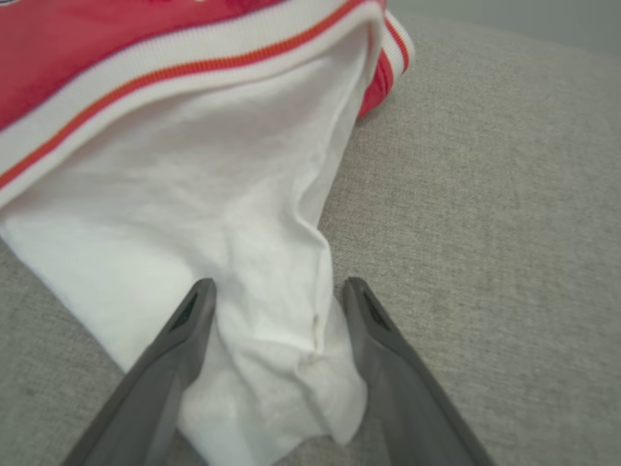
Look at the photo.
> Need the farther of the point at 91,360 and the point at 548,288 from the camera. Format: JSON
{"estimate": "point at 548,288"}
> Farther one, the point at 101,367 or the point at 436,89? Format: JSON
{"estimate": "point at 436,89"}
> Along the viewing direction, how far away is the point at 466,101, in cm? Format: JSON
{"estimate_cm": 17.0}
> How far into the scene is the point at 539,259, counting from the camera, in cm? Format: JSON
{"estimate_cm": 11.7}
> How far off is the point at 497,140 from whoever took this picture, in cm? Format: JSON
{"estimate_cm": 15.4}
